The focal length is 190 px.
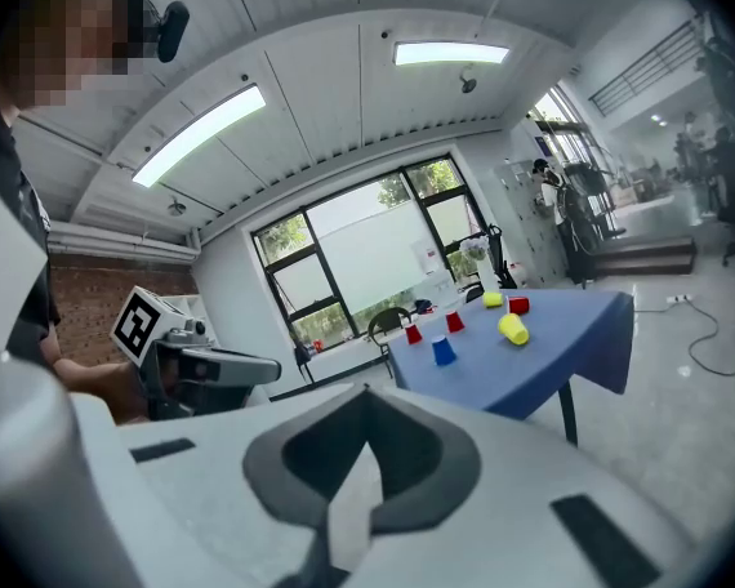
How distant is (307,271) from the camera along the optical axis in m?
2.907

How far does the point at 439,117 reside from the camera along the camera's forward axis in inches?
86.68

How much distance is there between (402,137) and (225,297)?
11.717 ft

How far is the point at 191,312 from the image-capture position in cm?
209.4

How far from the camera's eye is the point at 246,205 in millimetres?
2376

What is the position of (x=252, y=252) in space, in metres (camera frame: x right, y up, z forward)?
(-1.723, 0.624, 2.626)

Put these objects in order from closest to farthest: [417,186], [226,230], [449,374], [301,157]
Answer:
[449,374] → [301,157] → [226,230] → [417,186]

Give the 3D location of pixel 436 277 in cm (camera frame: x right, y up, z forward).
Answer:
(84.3, 19.7, 229.3)

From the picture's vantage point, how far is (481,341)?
0.583 m

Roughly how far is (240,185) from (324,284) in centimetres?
181.8

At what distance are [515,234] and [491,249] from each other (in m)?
0.828

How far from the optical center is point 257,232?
2804 mm

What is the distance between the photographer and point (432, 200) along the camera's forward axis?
113.73 inches

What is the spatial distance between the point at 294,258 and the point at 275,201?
2.908 feet

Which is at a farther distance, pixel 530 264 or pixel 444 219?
pixel 444 219

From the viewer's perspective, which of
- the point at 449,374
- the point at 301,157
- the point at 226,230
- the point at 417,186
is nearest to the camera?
the point at 449,374

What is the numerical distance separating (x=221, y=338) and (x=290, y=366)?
1194 millimetres

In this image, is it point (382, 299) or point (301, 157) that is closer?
point (301, 157)

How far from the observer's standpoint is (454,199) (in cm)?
294.1

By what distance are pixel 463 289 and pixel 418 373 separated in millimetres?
2670

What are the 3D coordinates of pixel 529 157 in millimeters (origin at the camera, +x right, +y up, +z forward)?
(2729, 2290, 2295)

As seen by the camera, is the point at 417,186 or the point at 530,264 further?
the point at 417,186

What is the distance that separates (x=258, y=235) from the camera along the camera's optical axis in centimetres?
283.6
